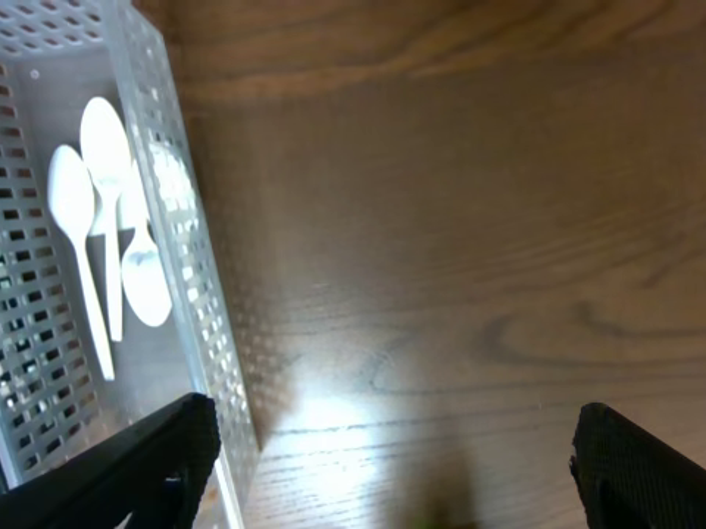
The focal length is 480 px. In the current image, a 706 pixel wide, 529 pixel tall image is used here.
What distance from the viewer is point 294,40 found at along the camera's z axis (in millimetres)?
329

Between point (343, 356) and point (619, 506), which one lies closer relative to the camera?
point (619, 506)

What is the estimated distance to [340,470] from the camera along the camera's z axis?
37.4 centimetres

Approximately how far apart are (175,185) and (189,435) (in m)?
0.24

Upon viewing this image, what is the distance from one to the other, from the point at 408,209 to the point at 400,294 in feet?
0.21

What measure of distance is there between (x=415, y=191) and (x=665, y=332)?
8.65 inches

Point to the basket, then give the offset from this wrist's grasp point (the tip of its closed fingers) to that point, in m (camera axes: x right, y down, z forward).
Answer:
(197, 296), offset (-0.102, -0.015, 0.207)

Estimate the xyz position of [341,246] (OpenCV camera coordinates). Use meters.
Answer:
(-0.007, -0.013, 0.348)

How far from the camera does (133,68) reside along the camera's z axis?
264mm

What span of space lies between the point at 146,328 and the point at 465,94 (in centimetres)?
28.5

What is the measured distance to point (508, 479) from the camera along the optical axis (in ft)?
1.21

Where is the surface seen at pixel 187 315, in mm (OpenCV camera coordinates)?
(-90, 28, 270)

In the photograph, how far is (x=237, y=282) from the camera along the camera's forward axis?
0.36 m

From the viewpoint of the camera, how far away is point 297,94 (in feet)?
1.10

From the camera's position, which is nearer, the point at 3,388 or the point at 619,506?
the point at 619,506

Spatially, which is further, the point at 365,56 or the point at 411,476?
the point at 411,476

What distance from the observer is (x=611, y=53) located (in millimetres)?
318

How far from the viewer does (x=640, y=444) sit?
74 mm
